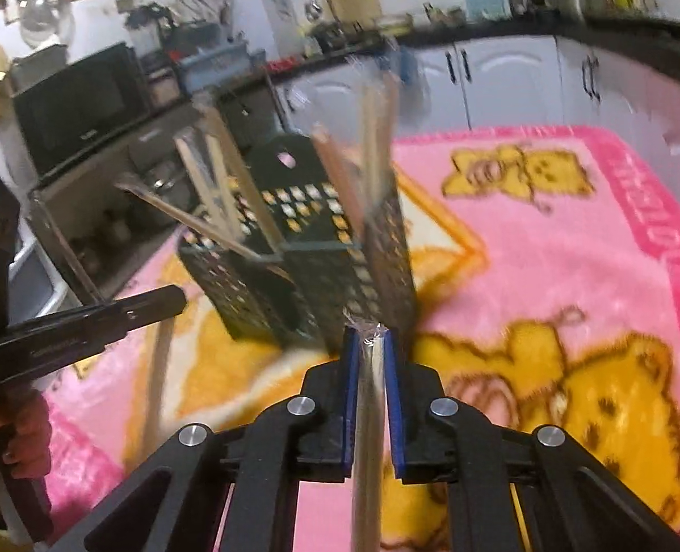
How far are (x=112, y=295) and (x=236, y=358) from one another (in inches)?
30.81

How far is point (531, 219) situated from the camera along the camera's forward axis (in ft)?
1.087

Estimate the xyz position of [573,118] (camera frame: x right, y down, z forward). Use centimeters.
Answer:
(84.1, -56.5, 96.4)

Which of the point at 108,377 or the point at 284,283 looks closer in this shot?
the point at 284,283

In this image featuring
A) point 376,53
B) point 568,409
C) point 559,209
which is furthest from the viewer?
point 376,53

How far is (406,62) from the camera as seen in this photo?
1147mm

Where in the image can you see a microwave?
(79, 101)

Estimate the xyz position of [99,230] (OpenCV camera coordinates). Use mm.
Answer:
(-917, -153, 1079)

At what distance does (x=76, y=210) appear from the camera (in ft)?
3.346

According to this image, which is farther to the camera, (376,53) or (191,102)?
(376,53)

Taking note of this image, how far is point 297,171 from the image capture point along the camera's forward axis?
0.268 meters

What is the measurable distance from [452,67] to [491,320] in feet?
4.160

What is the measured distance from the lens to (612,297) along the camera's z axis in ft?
0.720

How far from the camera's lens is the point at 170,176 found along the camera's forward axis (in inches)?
40.96

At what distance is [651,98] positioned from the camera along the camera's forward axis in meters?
0.353

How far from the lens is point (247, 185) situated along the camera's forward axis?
235 millimetres

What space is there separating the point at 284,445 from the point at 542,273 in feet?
0.921

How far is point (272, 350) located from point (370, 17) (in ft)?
6.215
